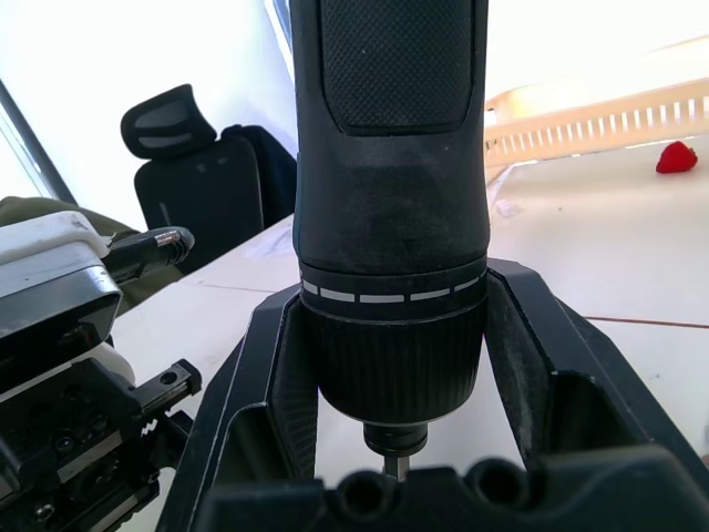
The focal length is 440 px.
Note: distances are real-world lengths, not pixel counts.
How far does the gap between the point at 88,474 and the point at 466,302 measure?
12.7 centimetres

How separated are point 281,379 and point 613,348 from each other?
0.050 metres

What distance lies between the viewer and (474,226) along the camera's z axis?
7.5 cm

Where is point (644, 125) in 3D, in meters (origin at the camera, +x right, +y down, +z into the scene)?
(0.250, -0.120, 0.372)

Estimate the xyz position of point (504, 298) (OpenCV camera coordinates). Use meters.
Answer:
(0.026, 0.006, 0.075)

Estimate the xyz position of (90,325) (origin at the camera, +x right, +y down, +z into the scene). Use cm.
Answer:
(-7.3, 1.7, 11.9)

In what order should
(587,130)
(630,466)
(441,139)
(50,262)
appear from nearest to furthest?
1. (630,466)
2. (441,139)
3. (50,262)
4. (587,130)

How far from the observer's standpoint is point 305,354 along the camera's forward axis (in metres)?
0.083

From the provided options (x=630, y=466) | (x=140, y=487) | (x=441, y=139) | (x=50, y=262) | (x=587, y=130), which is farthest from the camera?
(x=587, y=130)

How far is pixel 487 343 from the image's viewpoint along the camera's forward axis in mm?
88

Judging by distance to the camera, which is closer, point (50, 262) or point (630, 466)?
point (630, 466)

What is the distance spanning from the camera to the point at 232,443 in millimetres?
59

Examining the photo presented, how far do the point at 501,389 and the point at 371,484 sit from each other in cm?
3.8

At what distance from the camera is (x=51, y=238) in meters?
0.104

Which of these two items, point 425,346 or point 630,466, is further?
point 425,346

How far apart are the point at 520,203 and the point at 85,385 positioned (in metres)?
0.432

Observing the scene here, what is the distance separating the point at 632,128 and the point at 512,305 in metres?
0.395

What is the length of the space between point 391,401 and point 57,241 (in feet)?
0.293

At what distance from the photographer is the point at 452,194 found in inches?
2.83

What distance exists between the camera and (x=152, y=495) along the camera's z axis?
0.148 m

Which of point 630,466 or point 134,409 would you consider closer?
point 630,466

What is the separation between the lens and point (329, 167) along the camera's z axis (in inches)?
2.83

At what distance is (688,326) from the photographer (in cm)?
22.0
